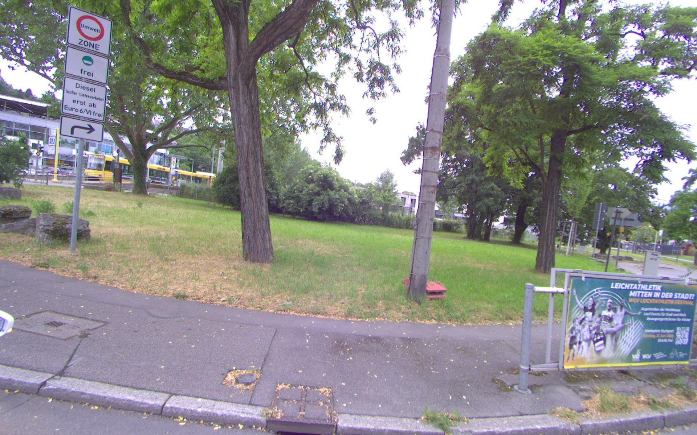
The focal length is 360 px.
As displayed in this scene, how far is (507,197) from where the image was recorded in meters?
24.8

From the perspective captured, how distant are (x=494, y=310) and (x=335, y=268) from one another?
10.5 ft

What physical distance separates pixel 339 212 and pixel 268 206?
2200 centimetres

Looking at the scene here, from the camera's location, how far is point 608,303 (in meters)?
3.63

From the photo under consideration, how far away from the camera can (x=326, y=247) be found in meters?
11.1

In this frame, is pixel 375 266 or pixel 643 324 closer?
pixel 643 324

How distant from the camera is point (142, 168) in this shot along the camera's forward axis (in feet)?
78.3

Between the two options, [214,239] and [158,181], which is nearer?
[214,239]

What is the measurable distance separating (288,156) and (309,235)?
17.6m

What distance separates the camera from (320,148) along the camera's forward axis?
1153cm

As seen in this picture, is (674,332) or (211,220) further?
(211,220)

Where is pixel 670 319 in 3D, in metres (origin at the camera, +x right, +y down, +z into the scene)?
(3.49, 0.97, 3.90)

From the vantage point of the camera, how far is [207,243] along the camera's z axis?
27.9 ft

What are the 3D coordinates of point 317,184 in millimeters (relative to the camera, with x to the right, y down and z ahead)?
(-2166, -2780, 23973)

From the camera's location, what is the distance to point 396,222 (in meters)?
31.7

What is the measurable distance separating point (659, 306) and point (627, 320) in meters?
0.42

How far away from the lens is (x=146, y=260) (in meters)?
6.44

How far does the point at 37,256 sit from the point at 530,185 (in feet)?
90.6

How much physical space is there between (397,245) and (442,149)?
8584 millimetres

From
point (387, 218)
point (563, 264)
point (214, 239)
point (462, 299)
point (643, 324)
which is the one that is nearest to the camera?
point (643, 324)

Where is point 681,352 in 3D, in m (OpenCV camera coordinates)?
(3.68, 1.34, 3.97)

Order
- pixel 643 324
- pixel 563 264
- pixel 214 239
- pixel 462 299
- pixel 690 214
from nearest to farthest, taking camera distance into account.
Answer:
1. pixel 643 324
2. pixel 462 299
3. pixel 214 239
4. pixel 563 264
5. pixel 690 214

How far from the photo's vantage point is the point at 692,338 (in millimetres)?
3982
